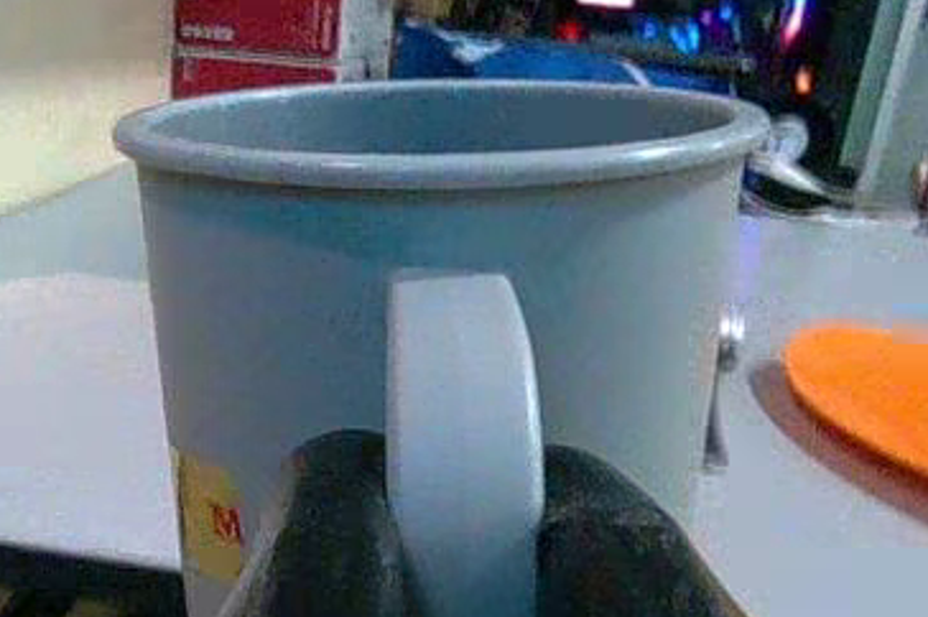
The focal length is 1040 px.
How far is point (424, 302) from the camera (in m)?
0.094
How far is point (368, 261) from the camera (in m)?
0.104
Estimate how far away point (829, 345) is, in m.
0.506
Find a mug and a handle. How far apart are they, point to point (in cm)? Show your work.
Mug: pixel (472, 271), depth ~ 10.3 cm
Handle: pixel (460, 386), depth ~ 8.3 cm
Gap across the image ~ 1.2 cm
Depth gap = 10.3 - 8.3 = 2.0 cm
Total distance = sqrt(gap across the image**2 + depth gap**2) = sqrt(1.2**2 + 2.0**2) = 2.3 cm
